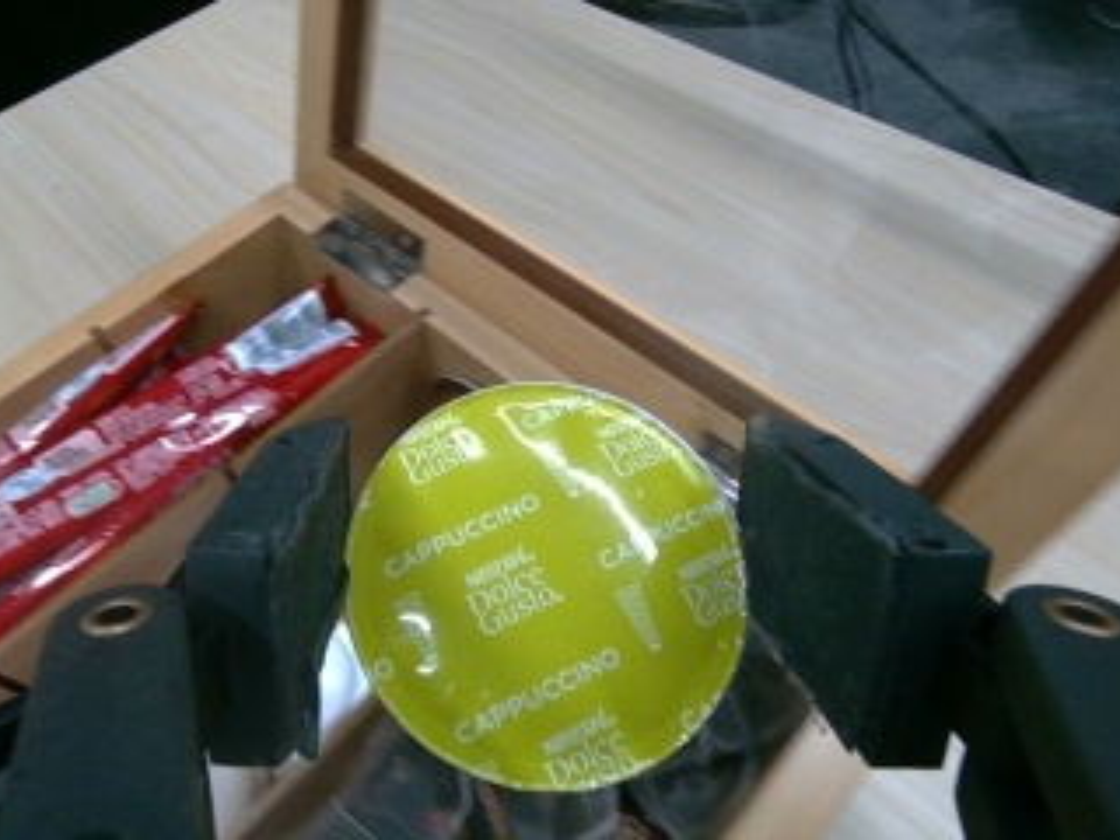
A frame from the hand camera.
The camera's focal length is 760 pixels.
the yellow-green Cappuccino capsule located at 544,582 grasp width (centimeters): 4.5
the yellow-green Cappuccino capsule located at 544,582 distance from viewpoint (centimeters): 8.4
